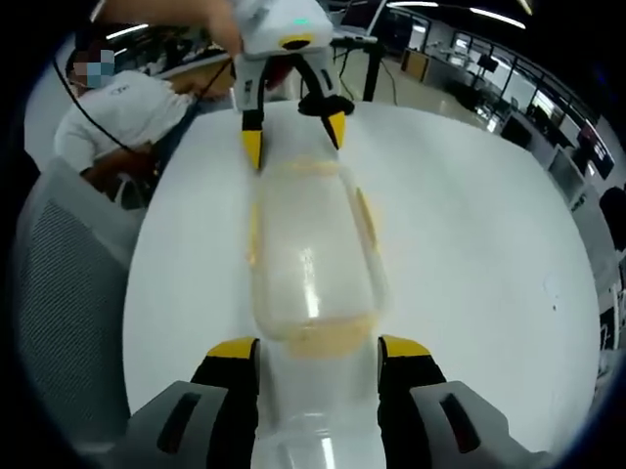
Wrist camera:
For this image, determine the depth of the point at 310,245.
19.3cm
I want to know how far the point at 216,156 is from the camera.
25.7cm
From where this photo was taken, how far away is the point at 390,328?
15.7cm
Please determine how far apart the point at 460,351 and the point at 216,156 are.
38.1cm
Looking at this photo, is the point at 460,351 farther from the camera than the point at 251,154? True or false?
false
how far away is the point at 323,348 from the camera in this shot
14.9cm
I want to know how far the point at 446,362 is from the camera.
13.9cm
